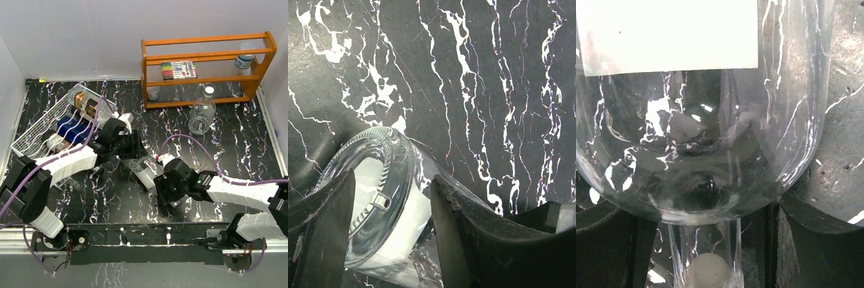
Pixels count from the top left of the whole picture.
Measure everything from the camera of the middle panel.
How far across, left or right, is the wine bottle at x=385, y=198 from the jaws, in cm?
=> Left by 0.3 cm
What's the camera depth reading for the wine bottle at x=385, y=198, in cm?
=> 15.8 cm
